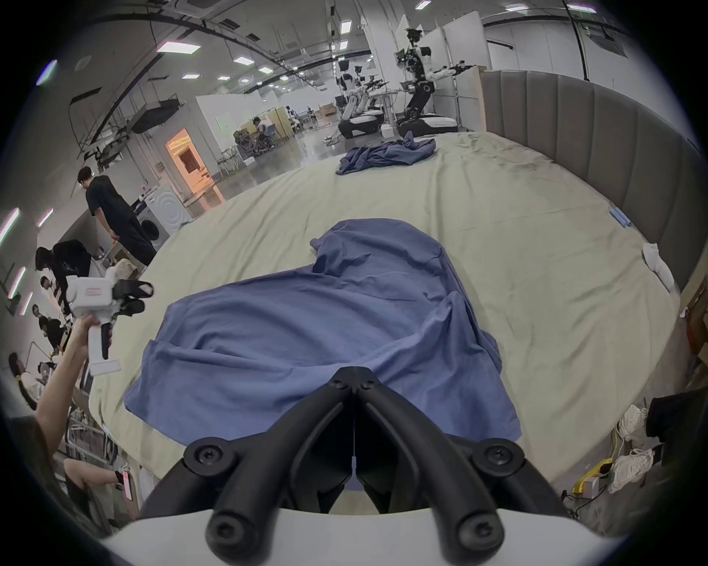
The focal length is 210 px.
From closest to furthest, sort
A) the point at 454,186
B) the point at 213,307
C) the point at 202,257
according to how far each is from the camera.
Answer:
1. the point at 213,307
2. the point at 454,186
3. the point at 202,257

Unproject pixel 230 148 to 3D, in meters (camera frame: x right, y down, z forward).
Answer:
(-3.808, -4.183, 4.879)

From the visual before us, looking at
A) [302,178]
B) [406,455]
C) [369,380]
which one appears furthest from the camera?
[302,178]

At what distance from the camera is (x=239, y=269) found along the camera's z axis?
41.9 centimetres

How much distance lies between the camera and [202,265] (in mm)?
501

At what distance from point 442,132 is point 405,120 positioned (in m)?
0.463

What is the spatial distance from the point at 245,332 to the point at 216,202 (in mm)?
4053

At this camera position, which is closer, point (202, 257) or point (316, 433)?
point (316, 433)

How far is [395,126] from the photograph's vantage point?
2804 mm

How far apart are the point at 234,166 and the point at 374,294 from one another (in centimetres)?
701.4

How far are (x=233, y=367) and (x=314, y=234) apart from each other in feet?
0.970

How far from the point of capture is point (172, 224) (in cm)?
203.0

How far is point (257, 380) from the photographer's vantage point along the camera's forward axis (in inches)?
8.86

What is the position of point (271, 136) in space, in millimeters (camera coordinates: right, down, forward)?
(-2607, -4698, 5293)

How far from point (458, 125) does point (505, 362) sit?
3.719m

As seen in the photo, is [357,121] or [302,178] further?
[357,121]

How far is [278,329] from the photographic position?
0.901ft

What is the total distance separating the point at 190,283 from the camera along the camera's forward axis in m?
0.456

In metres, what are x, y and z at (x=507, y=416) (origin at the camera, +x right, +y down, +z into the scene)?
(0.143, 0.123, 0.133)

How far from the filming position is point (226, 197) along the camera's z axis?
3171 millimetres

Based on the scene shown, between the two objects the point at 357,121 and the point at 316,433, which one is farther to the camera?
the point at 357,121

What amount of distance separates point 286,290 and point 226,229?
0.483 metres

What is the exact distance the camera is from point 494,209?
337 mm
